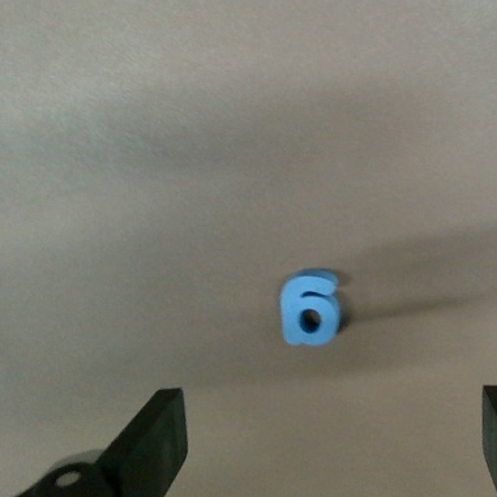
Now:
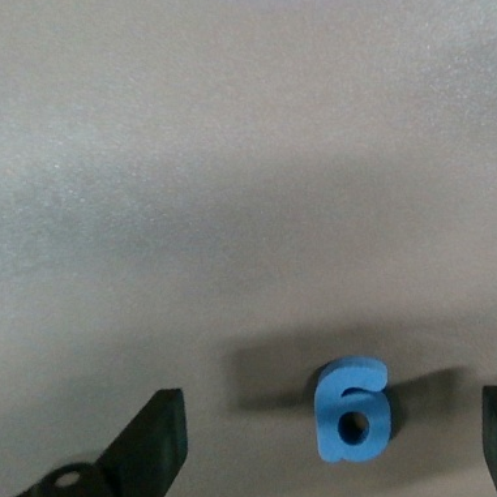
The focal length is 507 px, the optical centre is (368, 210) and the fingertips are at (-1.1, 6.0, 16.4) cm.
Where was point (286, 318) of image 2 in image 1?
[262, 238]
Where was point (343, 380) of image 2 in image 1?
[303, 286]
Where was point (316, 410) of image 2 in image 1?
[281, 307]
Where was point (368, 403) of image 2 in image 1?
[321, 303]
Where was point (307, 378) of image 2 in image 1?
[277, 285]
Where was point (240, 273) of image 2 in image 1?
[231, 194]
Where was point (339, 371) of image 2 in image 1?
[300, 280]
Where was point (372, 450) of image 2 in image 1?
[325, 337]
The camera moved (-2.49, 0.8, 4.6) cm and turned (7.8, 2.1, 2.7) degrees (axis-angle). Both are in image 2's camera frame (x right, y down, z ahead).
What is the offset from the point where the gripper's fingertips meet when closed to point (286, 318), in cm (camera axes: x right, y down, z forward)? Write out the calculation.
Same point in image 1: (262, 238)
Lens distortion: small
Corrected for the turn = (262, 238) rotated by (-7.8, -2.1, -2.7) degrees = (243, 314)
Parallax in x = 243 − 286 = -43 px
Pixels from centre = 243 − 368 = -125 px
Depth = (focal length × move right − pixels from centre × move ahead) / parallax = (507 × (-2.49) − (-125) × 4.6) / (-43) = (-1262.43 − (-575)) / (-43) = -687.43 / (-43) = 16.0 cm
Right of the camera = (x − centre x) × depth / focal length = (286 − 368) × 16.0 / 507 = -2.6 cm
Down from the camera = (y − centre y) × depth / focal length = (318 − 210) × 16.0 / 507 = 3.4 cm
From the fingertips = (right, down, depth) − fingertips = (-2.6, 3.4, 16.0) − (-1.1, 6.0, 16.4) = (-1.5, -2.6, -0.4) cm
Would the fingertips close on that exact spot? no
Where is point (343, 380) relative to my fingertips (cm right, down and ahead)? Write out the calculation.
Same point in image 1: (303, 286)
Lens distortion: small
Corrected for the turn = (303, 286) rotated by (-7.8, -2.1, -2.7) degrees = (287, 363)
Parallax in x = 287 − 343 = -56 px
Pixels from centre = 287 − 368 = -81 px
Depth = (focal length × move right − pixels from centre × move ahead) / parallax = (507 × (-2.49) − (-81) × 4.6) / (-56) = (-1262.43 − (-372.6)) / (-56) = -889.83 / (-56) = 15.9 cm
Right of the camera = (x − centre x) × depth / focal length = (343 − 368) × 15.9 / 507 = -0.8 cm
Down from the camera = (y − centre y) × depth / focal length = (380 − 210) × 15.9 / 507 = 5.3 cm
From the fingertips = (right, down, depth) − fingertips = (-0.8, 5.3, 15.9) − (-1.1, 6.0, 16.4) = (0.3, -0.7, -0.5) cm
Would the fingertips close on that exact spot? yes
